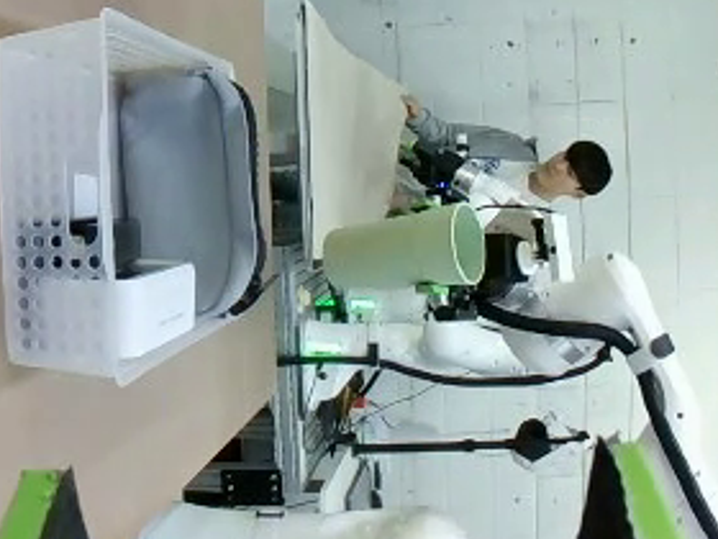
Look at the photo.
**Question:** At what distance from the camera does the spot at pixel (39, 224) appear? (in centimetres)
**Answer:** The depth is 51.0 cm.

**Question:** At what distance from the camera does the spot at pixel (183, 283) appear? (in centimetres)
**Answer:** The depth is 63.4 cm.

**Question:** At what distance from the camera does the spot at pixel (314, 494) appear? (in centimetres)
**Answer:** The depth is 240.7 cm.

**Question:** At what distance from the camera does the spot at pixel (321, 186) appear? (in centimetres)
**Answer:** The depth is 229.1 cm.

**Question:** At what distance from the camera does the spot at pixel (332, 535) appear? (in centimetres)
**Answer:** The depth is 107.3 cm.

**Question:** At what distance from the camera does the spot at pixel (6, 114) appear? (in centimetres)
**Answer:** The depth is 50.9 cm.

